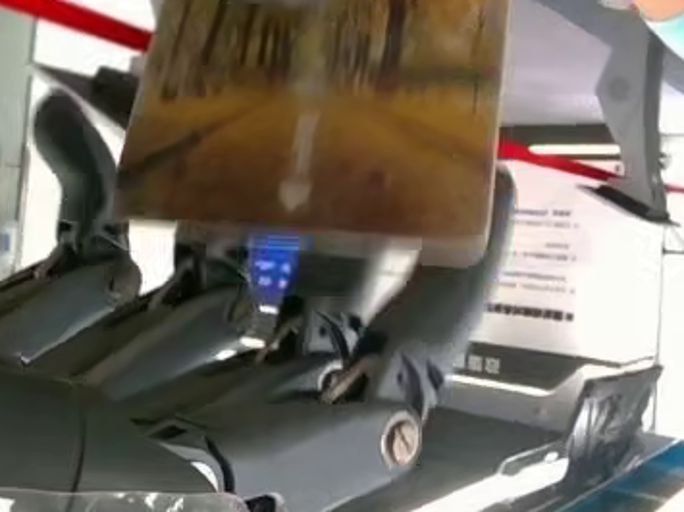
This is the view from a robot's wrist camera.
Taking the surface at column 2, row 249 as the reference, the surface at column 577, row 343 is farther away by two hundred seventy-nine centimetres.
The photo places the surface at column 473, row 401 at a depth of six hundred twenty-one centimetres.
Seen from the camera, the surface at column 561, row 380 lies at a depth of five hundred ninety-two centimetres.
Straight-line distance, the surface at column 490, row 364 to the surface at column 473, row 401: thirty centimetres.
